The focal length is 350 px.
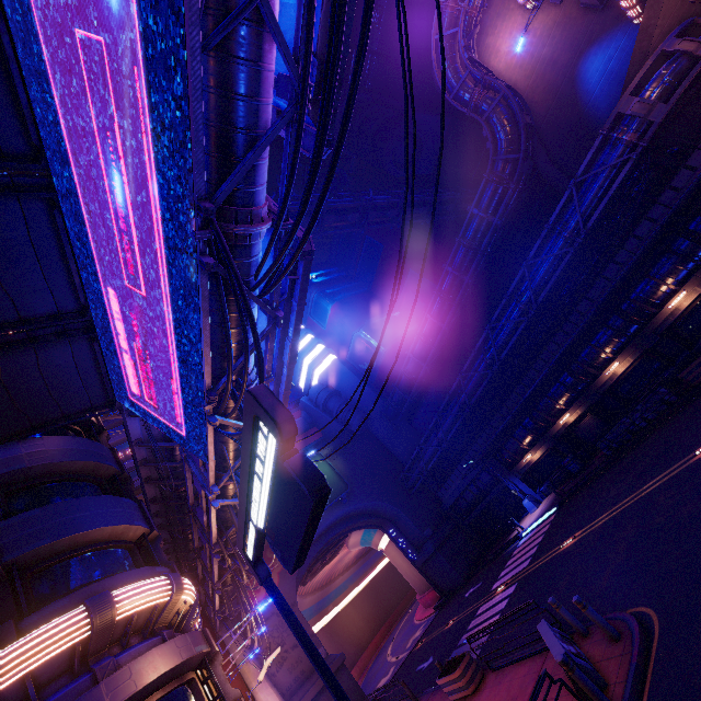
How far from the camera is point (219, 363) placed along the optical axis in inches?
384

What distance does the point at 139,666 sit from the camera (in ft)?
29.6

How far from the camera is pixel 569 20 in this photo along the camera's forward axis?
25.3 meters

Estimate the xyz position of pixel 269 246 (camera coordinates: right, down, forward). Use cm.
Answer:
(-176, -226, 766)

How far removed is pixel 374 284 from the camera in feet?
165

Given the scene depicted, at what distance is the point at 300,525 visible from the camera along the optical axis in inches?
190

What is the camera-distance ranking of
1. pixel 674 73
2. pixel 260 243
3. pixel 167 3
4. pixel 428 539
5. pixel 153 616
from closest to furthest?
pixel 167 3 → pixel 260 243 → pixel 153 616 → pixel 674 73 → pixel 428 539

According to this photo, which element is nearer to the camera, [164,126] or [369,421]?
[164,126]

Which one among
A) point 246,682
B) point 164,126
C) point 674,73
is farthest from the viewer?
point 246,682

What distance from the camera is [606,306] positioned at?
63.3ft

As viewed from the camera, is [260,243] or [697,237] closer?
[260,243]

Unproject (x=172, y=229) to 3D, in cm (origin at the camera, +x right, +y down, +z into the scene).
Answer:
(-350, -238, 689)

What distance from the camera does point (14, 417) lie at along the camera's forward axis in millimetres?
11352

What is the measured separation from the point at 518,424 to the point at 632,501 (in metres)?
14.0

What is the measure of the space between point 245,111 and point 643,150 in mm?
21396

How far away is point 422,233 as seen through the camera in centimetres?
4241

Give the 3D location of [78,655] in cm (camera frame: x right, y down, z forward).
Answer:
(-658, 737, 847)

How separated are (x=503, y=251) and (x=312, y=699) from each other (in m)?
47.1

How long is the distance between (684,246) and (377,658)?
188 ft

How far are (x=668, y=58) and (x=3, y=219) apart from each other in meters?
29.3

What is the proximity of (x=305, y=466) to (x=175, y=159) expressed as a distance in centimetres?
554

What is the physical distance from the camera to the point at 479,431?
102 ft

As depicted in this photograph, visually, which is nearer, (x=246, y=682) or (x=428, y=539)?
(x=246, y=682)
